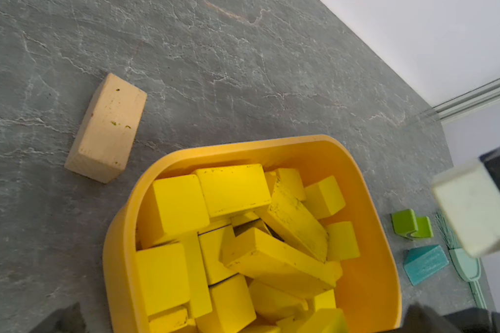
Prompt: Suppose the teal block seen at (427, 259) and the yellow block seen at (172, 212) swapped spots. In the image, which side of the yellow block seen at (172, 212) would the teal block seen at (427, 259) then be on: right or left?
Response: Left

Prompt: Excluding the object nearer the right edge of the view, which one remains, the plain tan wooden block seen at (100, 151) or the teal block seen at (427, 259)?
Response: The plain tan wooden block

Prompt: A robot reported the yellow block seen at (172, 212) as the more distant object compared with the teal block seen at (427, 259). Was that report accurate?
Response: No

